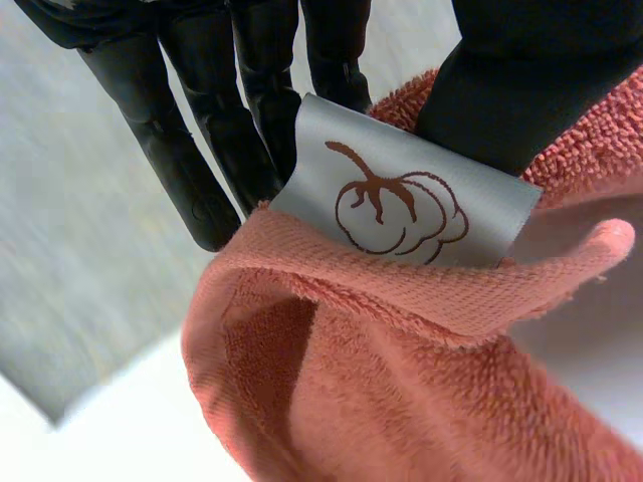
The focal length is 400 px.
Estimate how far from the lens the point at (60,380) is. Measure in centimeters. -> Looks like 52.7 cm.
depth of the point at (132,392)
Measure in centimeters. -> The camera is 48.3 cm from the point at (132,392).
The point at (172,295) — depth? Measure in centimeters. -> Roughly 55.9 cm from the viewpoint.
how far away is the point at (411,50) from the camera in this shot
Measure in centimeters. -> Roughly 62.7 cm.
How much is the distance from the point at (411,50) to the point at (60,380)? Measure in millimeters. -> approx 706 mm
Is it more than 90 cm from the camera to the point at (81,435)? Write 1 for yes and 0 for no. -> 0
